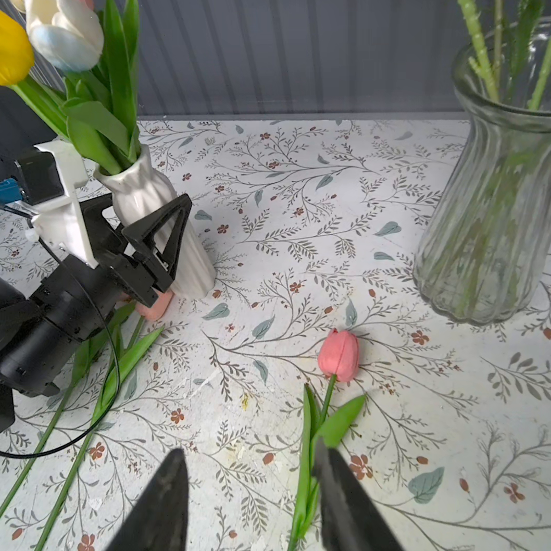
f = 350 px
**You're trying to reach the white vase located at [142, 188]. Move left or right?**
Left.

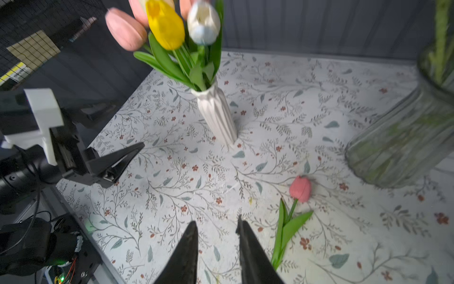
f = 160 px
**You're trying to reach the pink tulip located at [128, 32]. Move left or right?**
Left.

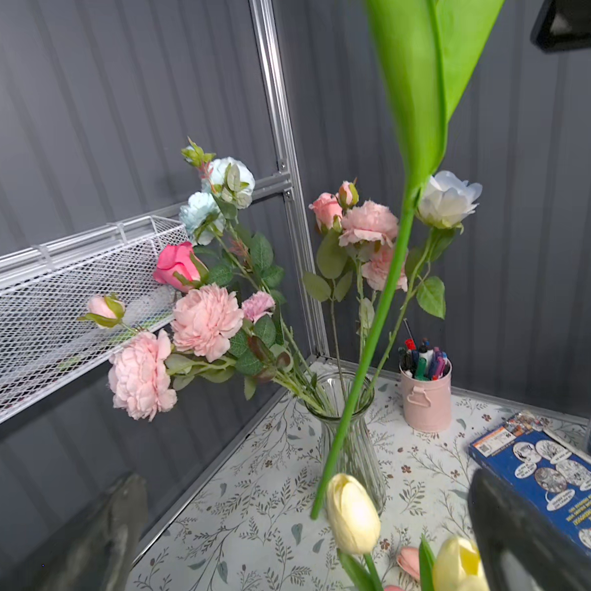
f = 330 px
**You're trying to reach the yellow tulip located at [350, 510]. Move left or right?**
Right.

